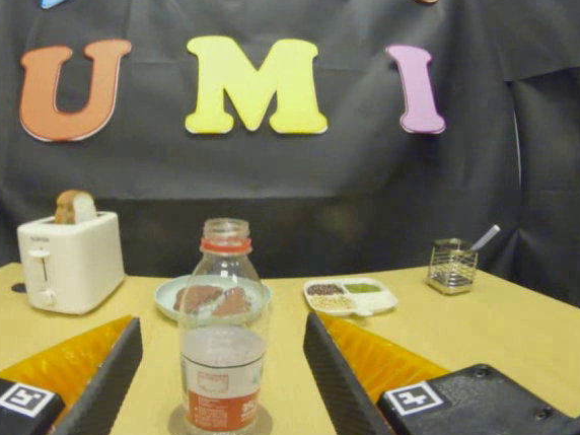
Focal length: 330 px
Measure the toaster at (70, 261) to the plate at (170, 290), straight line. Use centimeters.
21.2
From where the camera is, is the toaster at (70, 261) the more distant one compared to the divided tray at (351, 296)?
No.
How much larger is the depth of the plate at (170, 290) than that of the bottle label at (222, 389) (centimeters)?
38.8
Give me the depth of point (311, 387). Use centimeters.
31.5
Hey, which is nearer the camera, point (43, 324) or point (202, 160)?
point (43, 324)
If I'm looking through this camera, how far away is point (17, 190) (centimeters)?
61.1
